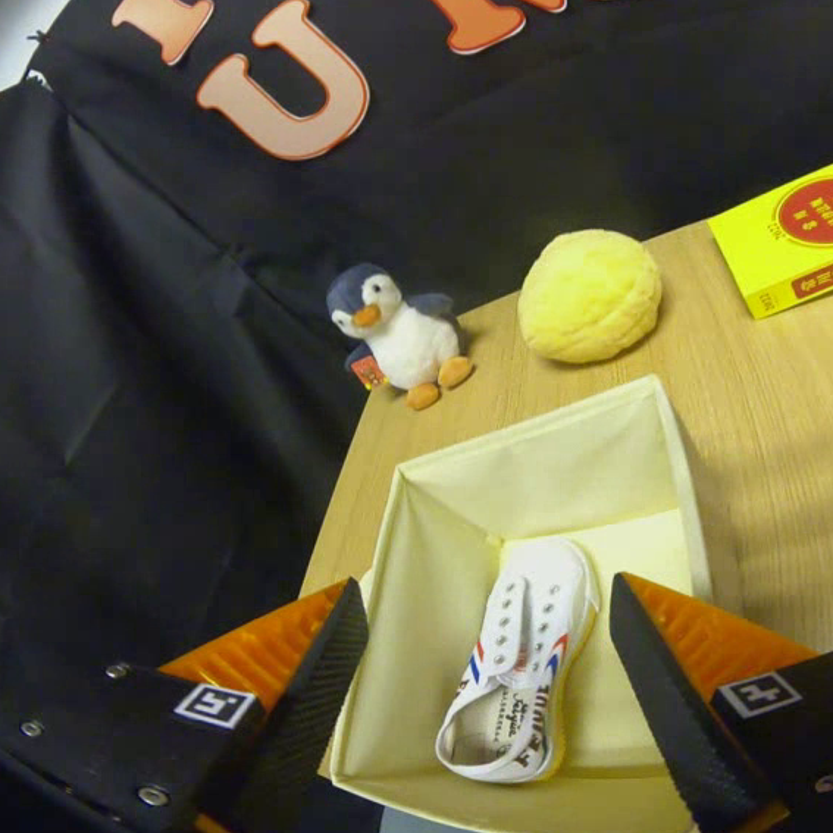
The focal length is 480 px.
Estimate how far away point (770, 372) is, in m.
0.39
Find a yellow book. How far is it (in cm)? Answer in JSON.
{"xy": [829, 229], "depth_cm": 37.7}
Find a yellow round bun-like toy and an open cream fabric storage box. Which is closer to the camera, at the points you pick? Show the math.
Yellow round bun-like toy: pixel (589, 296), depth ≈ 46.9 cm
Open cream fabric storage box: pixel (437, 535), depth ≈ 33.5 cm
Depths: 33.5 < 46.9
Answer: open cream fabric storage box
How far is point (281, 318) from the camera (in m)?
0.96
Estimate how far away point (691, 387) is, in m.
0.44
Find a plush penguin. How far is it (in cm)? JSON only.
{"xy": [403, 337], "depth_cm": 62.9}
